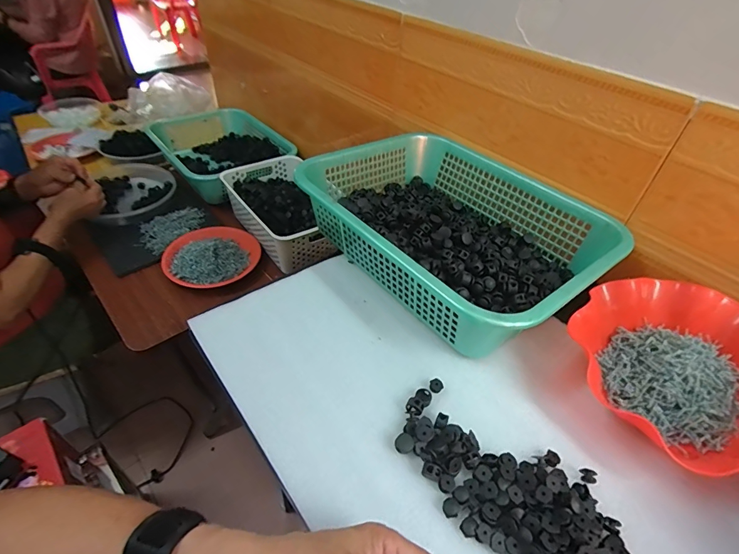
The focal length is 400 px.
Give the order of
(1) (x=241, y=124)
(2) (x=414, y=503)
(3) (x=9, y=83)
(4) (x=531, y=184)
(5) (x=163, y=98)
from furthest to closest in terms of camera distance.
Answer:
(5) (x=163, y=98) → (1) (x=241, y=124) → (3) (x=9, y=83) → (4) (x=531, y=184) → (2) (x=414, y=503)

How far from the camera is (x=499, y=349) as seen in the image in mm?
469

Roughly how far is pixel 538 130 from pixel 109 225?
0.913 m

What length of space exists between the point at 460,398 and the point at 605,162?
36.1 centimetres

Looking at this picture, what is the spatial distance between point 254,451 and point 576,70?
1157 millimetres

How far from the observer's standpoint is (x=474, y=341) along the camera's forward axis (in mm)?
434

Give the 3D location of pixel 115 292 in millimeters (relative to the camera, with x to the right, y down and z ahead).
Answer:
(-497, 31, 774)

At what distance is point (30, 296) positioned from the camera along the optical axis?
2.426ft

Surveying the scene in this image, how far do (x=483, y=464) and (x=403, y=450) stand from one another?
72mm

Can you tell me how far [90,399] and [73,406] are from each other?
1.54 inches

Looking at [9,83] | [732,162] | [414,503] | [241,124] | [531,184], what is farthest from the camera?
[241,124]

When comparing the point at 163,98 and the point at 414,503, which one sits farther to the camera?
the point at 163,98

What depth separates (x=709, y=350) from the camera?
0.422 meters

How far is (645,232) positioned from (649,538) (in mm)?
350

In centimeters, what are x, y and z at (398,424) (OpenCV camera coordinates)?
(2.8, 14.5, 38.8)

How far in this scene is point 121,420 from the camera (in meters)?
1.133

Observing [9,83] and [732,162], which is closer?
[732,162]

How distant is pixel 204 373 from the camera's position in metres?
1.171

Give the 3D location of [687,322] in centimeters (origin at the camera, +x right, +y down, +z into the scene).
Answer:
(37.3, 5.3, 46.5)

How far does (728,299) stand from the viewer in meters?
0.442

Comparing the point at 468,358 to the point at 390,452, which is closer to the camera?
the point at 390,452

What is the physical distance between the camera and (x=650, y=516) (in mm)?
346

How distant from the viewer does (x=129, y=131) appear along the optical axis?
1364mm
